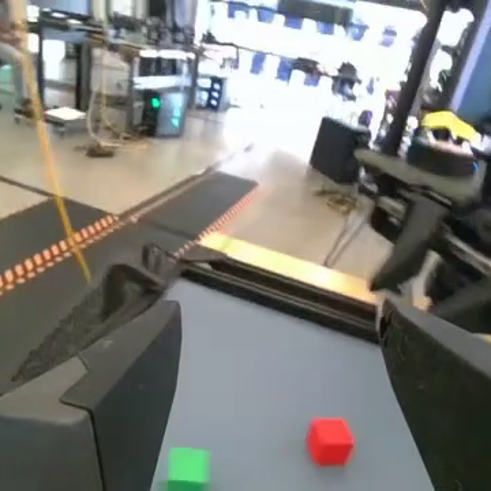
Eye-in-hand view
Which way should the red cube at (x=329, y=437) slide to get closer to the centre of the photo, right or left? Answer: left
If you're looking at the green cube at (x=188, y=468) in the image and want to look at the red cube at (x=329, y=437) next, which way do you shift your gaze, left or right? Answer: right
